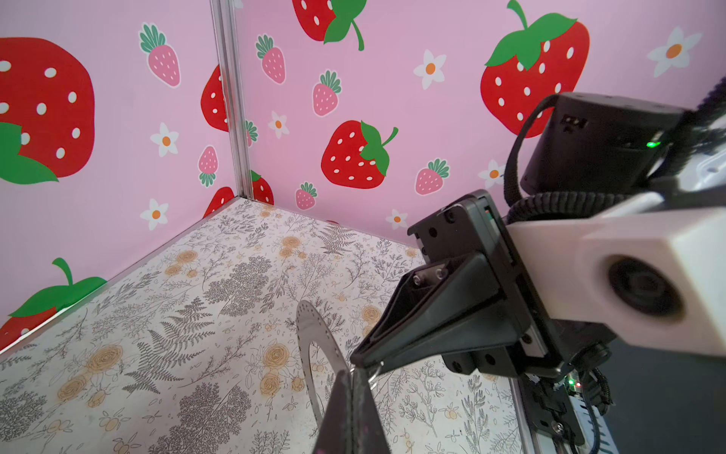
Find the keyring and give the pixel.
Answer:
[314, 335]

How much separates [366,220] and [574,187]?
1.974 ft

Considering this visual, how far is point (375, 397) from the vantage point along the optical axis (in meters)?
0.371

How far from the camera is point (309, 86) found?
61.1 centimetres

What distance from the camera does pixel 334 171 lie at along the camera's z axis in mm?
701

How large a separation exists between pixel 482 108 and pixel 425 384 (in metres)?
0.513

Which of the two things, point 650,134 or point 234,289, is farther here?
point 234,289

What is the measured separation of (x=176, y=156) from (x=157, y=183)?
7.1 cm

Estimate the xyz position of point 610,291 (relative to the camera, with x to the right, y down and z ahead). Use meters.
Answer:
(0.090, 0.017, 0.088)

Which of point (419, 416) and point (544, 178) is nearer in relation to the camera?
point (544, 178)

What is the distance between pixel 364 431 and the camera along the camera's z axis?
0.065 metres

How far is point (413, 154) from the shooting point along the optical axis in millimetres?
618

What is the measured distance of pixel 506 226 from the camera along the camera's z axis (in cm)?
14.5

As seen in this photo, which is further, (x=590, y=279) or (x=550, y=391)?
(x=550, y=391)

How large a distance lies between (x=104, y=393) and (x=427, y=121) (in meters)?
0.703

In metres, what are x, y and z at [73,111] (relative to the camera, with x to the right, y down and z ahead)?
(-0.426, -0.183, 0.388)

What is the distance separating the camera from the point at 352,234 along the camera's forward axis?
2.242 feet

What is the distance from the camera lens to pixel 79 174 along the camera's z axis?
413 millimetres
